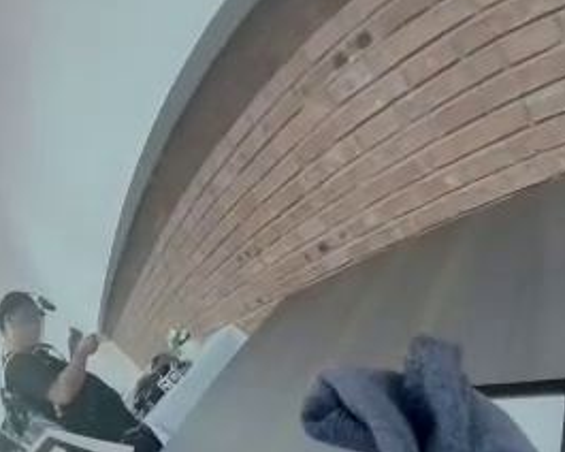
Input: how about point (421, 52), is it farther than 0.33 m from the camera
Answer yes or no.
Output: Yes
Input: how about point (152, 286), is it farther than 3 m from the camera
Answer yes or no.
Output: No
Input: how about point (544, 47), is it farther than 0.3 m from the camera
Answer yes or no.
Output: Yes
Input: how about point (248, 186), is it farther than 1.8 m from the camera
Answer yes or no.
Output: No
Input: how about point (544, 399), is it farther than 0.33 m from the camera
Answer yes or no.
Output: No
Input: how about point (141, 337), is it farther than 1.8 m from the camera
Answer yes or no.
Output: Yes
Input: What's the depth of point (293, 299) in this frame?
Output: About 1.109 m.
